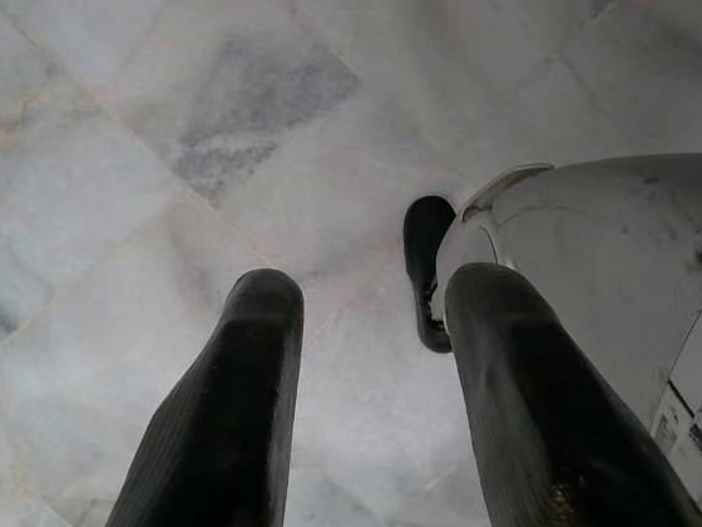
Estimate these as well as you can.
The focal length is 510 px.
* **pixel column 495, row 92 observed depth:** 61.2cm.
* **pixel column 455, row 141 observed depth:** 61.6cm.
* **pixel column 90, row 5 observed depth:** 61.7cm.
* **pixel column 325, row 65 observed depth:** 61.4cm.
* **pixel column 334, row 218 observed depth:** 62.6cm.
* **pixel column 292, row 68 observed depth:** 61.5cm.
